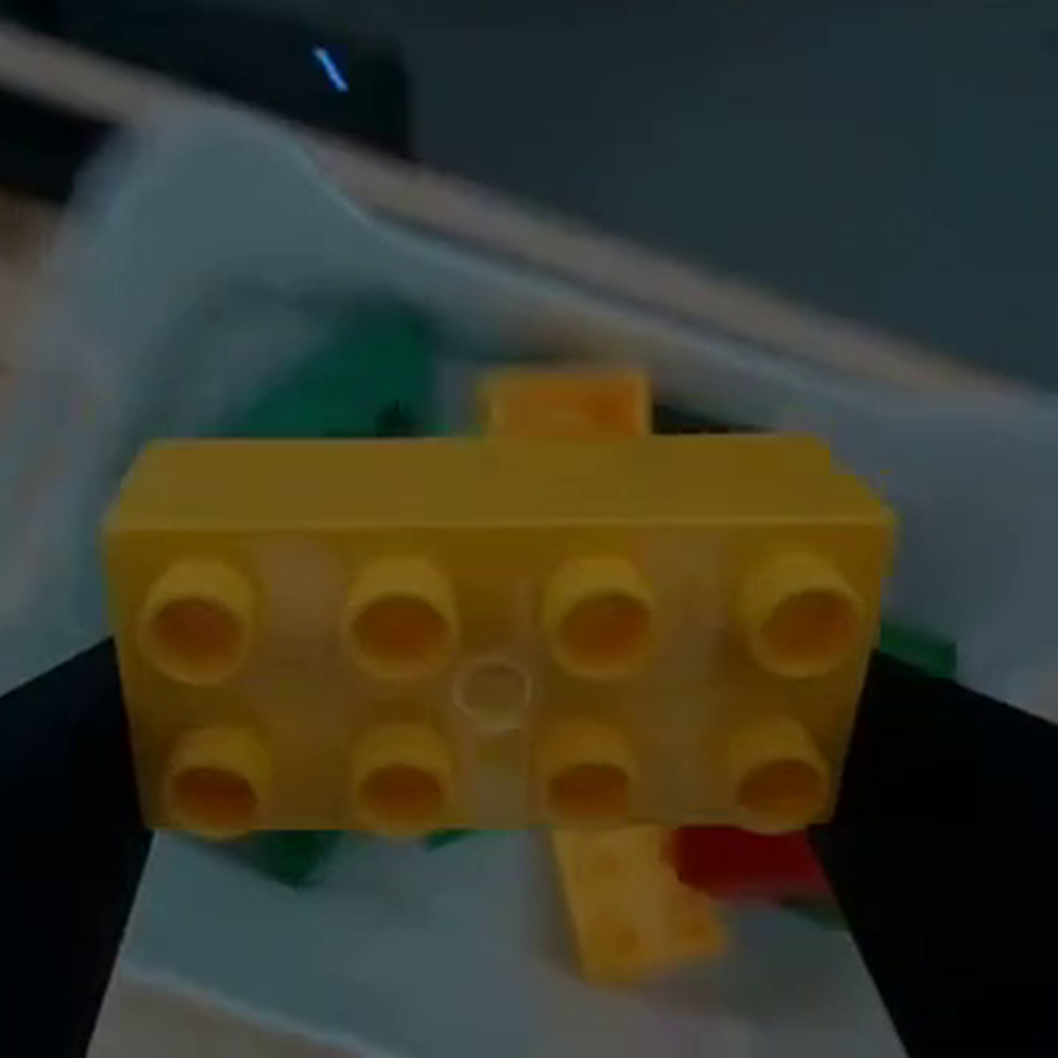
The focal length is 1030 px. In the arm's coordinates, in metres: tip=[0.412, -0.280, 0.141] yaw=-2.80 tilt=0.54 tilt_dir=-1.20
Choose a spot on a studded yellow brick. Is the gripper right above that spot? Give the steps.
Studded yellow brick: pixel (498, 673)
Going straight down, the gripper lands at: (485, 669)
Error right in the picture ≈ -0.001 m
Error up in the picture ≈ -0.001 m
Picture right, in the arm's axes = (cos(yaw), sin(yaw)) = (cos(-2.80), sin(-2.80)) = (-0.942, -0.335)
Picture up, in the arm's axes = (-sin(yaw), cos(yaw)) = (0.335, -0.942)
Move = error right * picture right + error up * picture up = -0.001 * (-0.942, -0.335) + (-0.001) * (0.335, -0.942) = (0.001, 0.001) m
Target = tip + move = (0.412, -0.280) + (0.001, 0.001) = (0.413, -0.279) m
Length of the move = sqrt(0.001^2 + 0.001^2) = 0.001 m
Lined up (within 0.02 m)? 0.001 < 0.02, so yes
